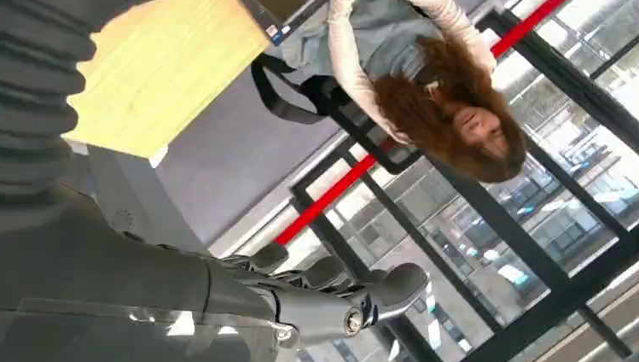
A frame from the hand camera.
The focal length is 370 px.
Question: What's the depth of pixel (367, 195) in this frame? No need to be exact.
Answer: 12 feet.

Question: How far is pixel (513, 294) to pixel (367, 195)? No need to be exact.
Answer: 5 feet.

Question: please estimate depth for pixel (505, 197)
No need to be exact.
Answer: 10 feet.

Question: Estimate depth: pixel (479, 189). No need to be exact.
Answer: 10 feet.

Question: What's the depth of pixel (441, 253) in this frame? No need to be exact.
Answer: 10 feet.

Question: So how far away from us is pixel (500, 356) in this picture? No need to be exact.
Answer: 9 feet.

